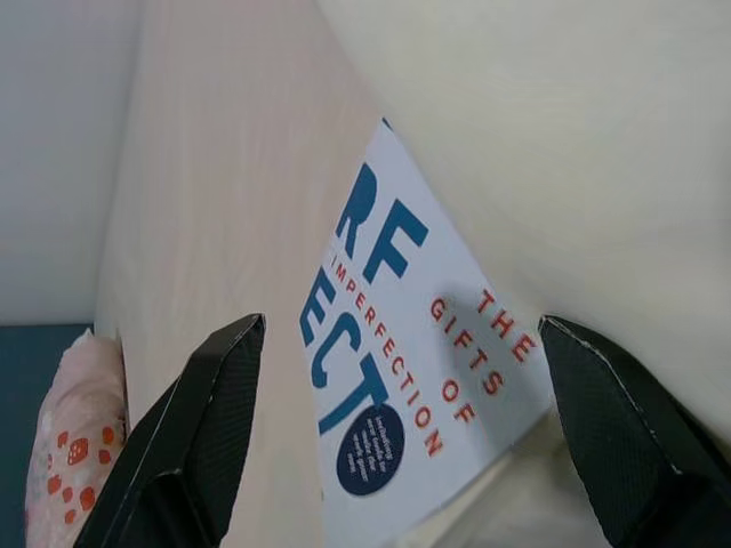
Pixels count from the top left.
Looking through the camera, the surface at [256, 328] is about 105 millimetres away.
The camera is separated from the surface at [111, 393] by 854 millimetres.
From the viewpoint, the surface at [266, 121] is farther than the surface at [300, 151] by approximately 51 millimetres.
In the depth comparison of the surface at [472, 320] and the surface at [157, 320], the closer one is the surface at [472, 320].
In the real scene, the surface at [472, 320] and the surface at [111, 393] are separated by 900 millimetres, point to point.
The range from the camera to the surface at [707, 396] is 73 millimetres.
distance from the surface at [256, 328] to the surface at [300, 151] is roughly 197 millimetres
